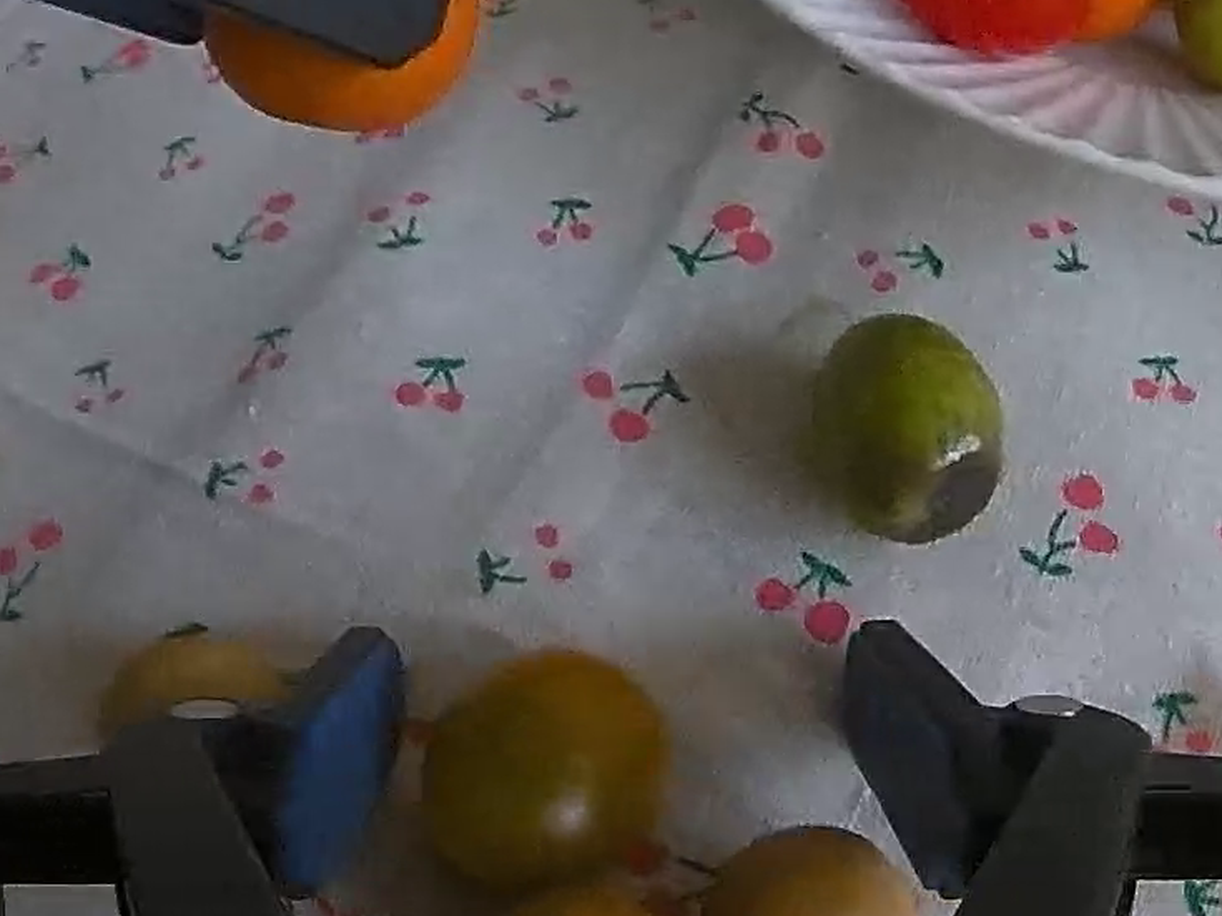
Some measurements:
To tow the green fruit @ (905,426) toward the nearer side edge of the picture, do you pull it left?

no

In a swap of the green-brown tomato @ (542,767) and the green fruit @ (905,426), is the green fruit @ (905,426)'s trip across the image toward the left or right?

left

